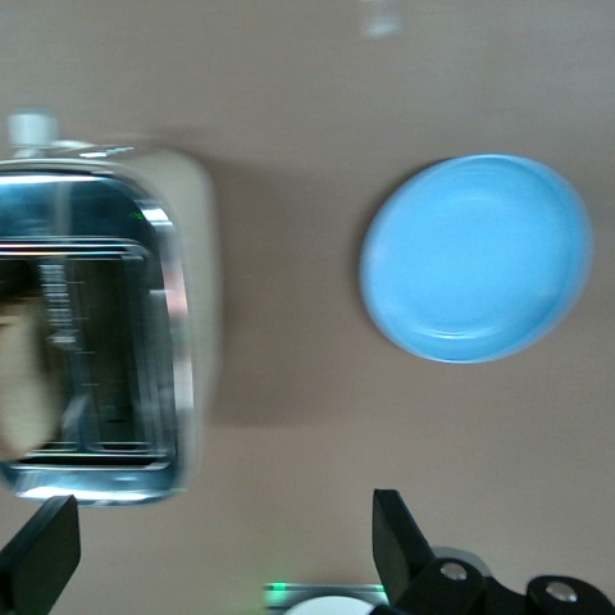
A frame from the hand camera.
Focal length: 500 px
Sideways move to line up with the blue plate at (477,253), please. [centimetres]

21.4 centimetres right.

how far is the blue plate at (477,253) off the gripper line vertically in the hand cam
[centimetres]

9.2 centimetres up.

Robot self-check: advance 20 centimetres in gripper direction; still short of the blue plate at (477,253)? (yes/no)

Yes.

